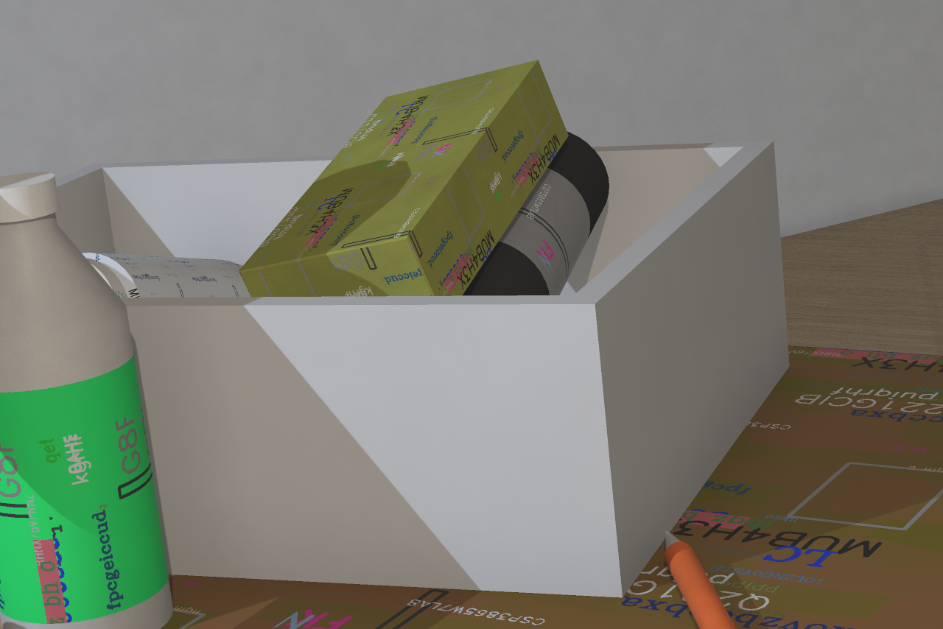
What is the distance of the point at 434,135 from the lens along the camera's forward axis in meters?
0.962

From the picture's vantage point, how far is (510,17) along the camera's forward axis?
3715 millimetres

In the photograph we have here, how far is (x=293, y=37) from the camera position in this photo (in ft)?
11.571

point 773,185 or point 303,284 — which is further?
point 773,185

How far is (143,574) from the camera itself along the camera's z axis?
81.9 centimetres

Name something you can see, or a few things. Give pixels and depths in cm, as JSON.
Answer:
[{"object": "box", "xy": [416, 192], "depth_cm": 90.4}]

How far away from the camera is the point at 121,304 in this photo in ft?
2.665

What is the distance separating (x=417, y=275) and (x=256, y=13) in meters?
2.684

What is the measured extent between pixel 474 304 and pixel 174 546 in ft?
0.604

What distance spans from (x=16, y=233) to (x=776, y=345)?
423 mm

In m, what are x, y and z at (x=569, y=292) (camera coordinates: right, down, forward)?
(0.052, -0.012, 1.098)

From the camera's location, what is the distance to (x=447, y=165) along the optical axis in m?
0.919

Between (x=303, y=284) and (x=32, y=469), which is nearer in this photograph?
(x=32, y=469)

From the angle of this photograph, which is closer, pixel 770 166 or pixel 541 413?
pixel 541 413

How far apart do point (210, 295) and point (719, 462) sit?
30.4cm

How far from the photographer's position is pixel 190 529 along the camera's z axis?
0.876m

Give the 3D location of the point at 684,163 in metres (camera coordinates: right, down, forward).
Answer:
(0.109, -0.077, 1.055)

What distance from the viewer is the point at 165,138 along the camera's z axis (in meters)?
3.452
